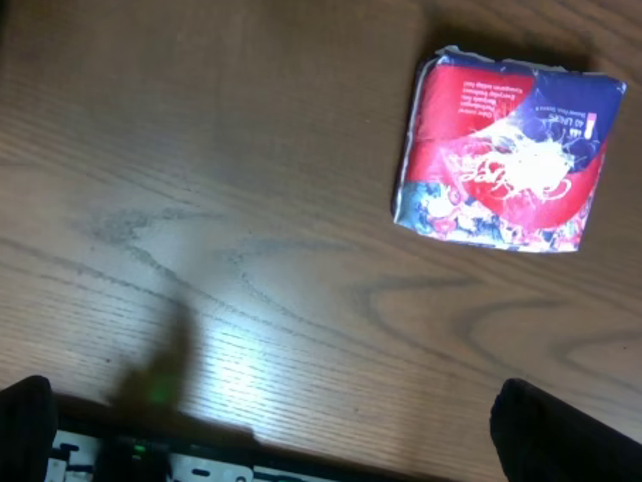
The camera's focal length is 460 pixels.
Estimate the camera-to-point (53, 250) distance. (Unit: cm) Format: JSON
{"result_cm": 33.6}

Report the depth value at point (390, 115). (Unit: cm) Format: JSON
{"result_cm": 35.9}

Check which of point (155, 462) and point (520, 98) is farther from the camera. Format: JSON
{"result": "point (155, 462)"}

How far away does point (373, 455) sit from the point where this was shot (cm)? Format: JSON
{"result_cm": 43.5}

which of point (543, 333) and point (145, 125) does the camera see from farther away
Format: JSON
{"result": "point (543, 333)"}

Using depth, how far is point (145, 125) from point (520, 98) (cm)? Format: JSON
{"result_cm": 25.8}

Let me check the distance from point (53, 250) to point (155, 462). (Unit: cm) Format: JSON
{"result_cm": 19.2}

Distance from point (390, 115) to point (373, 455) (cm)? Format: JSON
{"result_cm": 30.6}

